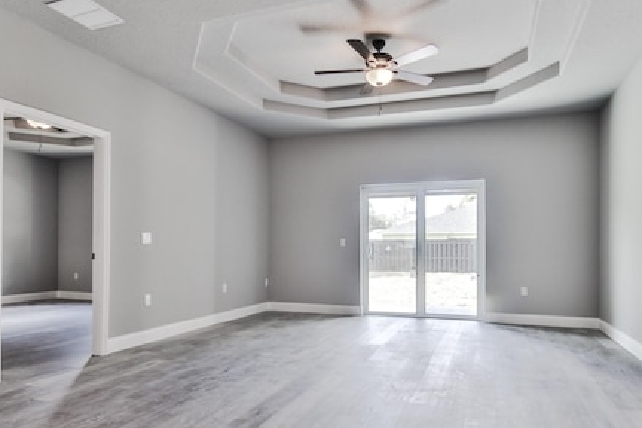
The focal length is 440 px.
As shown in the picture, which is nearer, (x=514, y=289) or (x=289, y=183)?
(x=514, y=289)

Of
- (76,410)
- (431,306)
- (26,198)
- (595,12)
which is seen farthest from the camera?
(26,198)

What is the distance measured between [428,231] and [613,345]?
278 centimetres

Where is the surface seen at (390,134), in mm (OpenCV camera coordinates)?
(1070, -1188, 6676)

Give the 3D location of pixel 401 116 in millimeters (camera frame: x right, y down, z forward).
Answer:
(1118, -1303, 5971)

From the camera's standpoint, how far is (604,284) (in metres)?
5.15

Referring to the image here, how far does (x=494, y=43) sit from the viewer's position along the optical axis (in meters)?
4.33

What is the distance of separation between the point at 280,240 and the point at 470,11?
14.9 feet

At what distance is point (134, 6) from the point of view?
3529 millimetres

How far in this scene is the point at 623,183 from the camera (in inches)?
177

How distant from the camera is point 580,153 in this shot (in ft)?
18.5

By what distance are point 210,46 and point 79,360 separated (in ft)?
10.4

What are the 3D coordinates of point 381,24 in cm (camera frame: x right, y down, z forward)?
(56, -169, 403)

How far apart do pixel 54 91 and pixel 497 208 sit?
526 centimetres

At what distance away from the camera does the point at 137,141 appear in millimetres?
4845

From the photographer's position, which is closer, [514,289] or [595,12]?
[595,12]

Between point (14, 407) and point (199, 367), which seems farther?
point (199, 367)

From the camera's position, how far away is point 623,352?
4030 mm

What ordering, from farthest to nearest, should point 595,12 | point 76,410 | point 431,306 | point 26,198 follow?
point 26,198
point 431,306
point 595,12
point 76,410

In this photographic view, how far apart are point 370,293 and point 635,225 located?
3.66 meters

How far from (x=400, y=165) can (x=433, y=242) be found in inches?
49.9

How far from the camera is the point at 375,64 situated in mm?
4295

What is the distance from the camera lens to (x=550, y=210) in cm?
573
